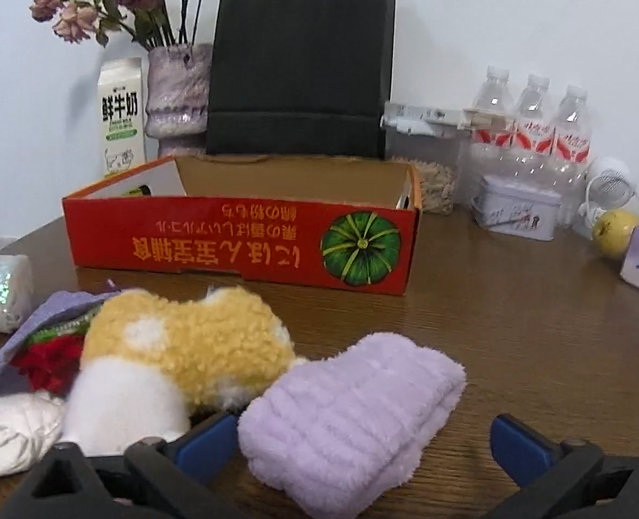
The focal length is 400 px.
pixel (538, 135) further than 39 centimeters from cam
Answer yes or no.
Yes.
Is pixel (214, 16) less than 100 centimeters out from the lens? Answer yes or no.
Yes.
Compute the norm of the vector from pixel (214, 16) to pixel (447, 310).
64.7 centimeters.
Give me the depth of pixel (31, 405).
16.7 centimeters.
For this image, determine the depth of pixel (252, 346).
17.9 centimeters.
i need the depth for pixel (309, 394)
14.6 centimeters.
